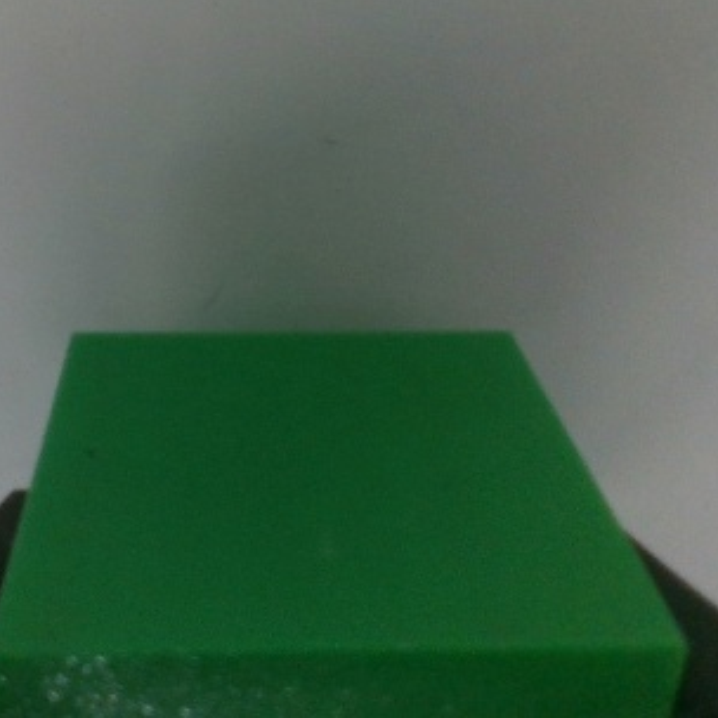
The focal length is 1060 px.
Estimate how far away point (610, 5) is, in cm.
11.7
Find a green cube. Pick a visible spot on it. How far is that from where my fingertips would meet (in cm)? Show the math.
Where the fingertips would meet: at (291, 586), depth ≈ 11.9 cm
Green cube: at (322, 542), depth ≈ 8.9 cm
Ahead = object depth − fingertip depth = 8.9 − 11.9 = -3.0 cm
Right of the fingertips ≈ 0.1 cm
Down from the fingertips ≈ -1.2 cm
Straight-line distance = √(ahead² + right² + down²) = √((-3.0)² + 0.1² + (-1.2)²) = 3.2 cm
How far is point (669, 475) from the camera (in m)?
0.141
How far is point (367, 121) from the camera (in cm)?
12.1
